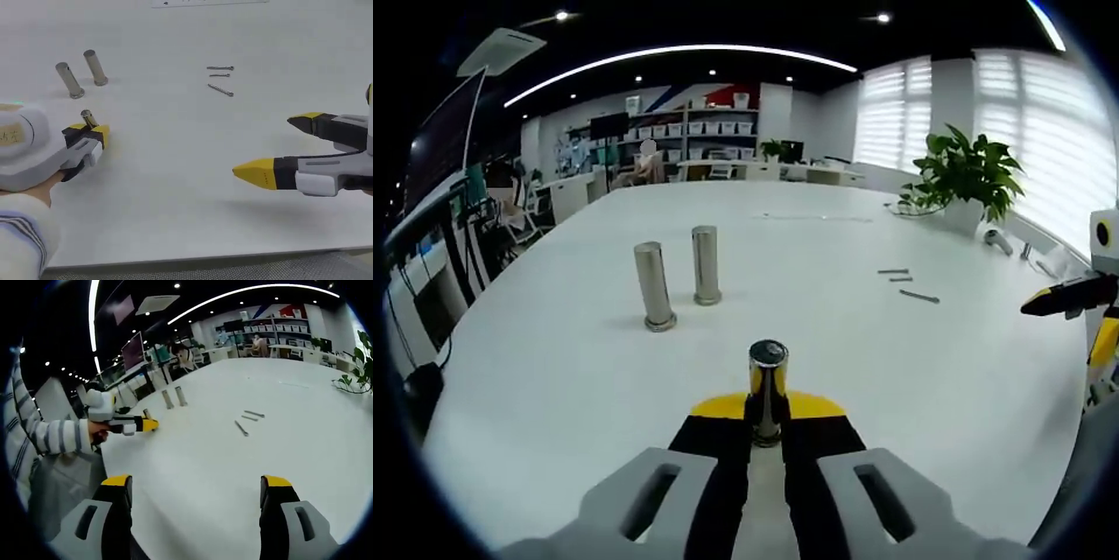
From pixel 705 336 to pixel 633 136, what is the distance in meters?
5.505

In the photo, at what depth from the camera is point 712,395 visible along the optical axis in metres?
0.132

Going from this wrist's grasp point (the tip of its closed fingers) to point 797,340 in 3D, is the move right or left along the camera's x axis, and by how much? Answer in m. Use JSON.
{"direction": "right", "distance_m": 0.023}

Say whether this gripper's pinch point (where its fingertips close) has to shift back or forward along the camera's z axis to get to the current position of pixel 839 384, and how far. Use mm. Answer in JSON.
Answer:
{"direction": "forward", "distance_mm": 28}

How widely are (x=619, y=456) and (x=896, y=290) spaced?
0.290 meters

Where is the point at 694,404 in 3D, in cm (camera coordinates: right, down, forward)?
(-3.9, 6.9, 12.5)

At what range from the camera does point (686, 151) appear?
4280 mm

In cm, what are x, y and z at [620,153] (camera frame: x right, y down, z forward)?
(-297.9, -274.1, 399.4)

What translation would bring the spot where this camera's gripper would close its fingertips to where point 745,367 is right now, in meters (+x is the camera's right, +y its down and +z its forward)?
(-0.015, -0.004, 0.037)

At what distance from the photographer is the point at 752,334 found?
0.593 ft

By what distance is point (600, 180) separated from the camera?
2951 mm

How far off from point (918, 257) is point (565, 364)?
0.470m

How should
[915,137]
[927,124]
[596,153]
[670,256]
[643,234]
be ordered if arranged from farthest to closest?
[596,153] → [915,137] → [927,124] → [643,234] → [670,256]

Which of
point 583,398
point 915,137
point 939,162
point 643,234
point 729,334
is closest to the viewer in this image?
point 583,398

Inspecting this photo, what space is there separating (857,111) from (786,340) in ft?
15.045

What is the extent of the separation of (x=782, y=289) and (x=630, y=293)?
150 mm

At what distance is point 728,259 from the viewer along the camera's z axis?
29.0 centimetres

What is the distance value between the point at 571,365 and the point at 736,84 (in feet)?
19.212

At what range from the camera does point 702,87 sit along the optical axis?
3.947 metres

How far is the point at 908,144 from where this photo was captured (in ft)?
7.888

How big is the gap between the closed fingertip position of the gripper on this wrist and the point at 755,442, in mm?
25

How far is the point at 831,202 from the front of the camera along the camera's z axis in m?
0.674

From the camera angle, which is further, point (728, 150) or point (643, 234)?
point (728, 150)

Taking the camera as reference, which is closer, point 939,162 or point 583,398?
point 583,398

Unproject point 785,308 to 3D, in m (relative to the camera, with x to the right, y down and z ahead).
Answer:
(0.020, 0.021, 0.212)

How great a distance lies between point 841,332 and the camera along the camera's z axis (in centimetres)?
18.7

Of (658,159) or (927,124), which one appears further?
(658,159)
